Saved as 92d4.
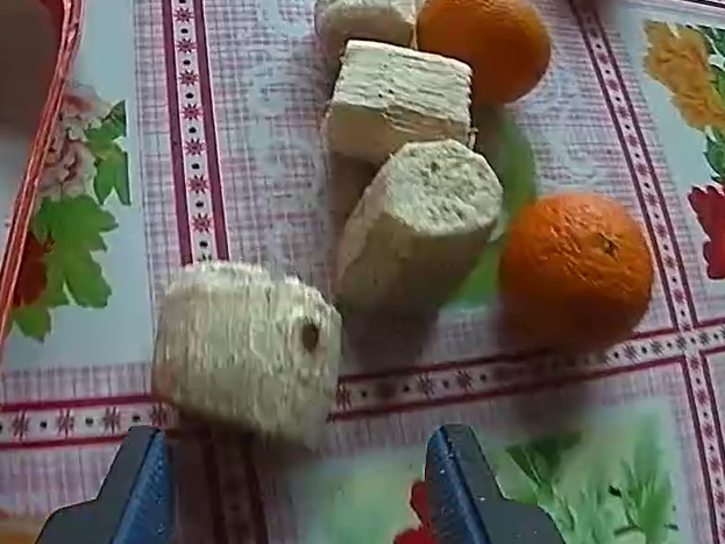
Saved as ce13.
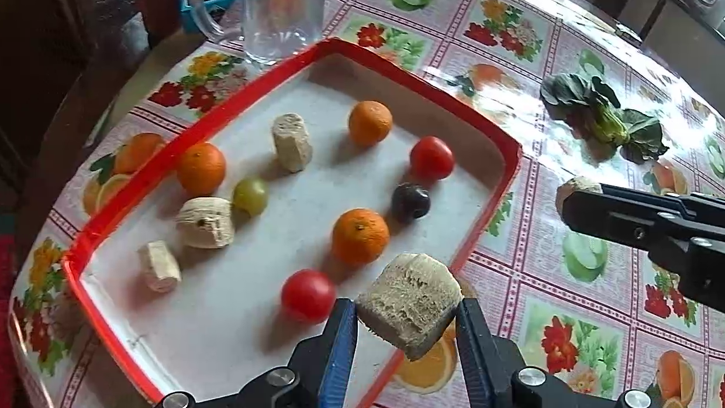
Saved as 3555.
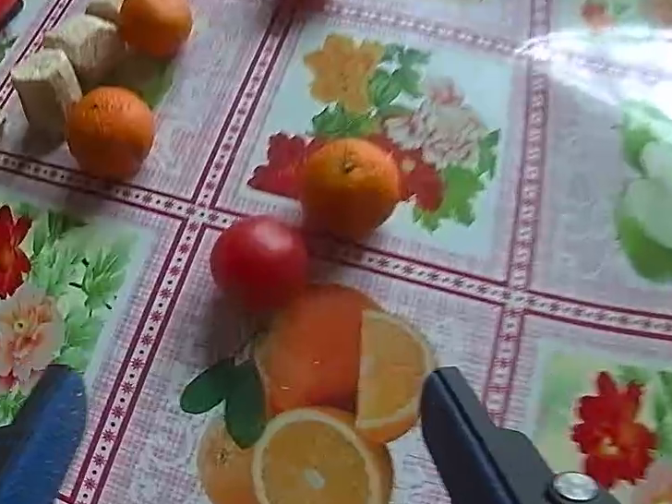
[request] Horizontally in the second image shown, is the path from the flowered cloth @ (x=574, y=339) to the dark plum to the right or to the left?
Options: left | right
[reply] left
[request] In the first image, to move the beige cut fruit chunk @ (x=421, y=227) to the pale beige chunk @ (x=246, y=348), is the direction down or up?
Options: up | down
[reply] down
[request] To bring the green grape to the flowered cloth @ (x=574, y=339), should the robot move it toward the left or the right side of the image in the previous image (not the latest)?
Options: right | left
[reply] right
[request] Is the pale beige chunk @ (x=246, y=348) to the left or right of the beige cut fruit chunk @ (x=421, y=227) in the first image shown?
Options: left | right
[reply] left
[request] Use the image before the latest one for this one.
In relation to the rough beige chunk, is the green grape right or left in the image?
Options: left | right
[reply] left
